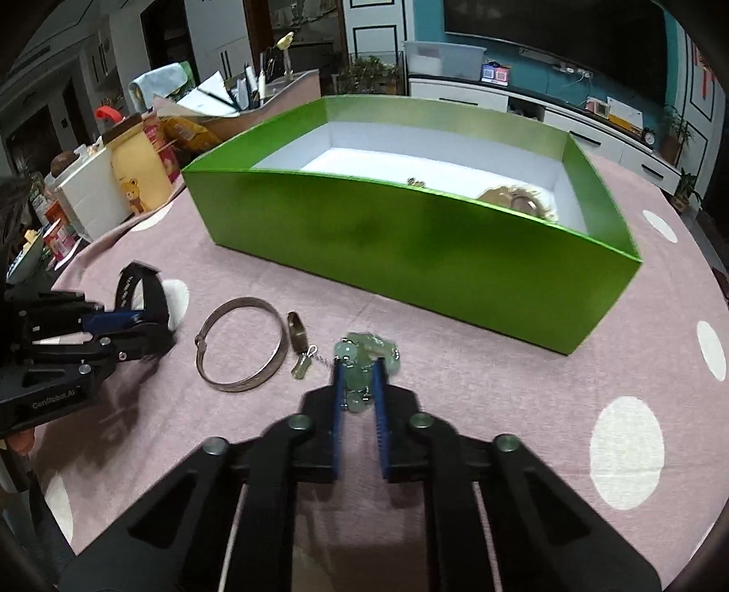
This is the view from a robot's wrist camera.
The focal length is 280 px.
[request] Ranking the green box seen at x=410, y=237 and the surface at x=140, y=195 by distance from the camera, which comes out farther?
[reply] the surface at x=140, y=195
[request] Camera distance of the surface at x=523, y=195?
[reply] 16.4 centimeters
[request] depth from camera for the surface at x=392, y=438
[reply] 7.4 centimeters
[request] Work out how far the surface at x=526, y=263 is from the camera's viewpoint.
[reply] 9.9 centimeters
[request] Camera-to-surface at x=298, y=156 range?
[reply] 27.1 centimeters
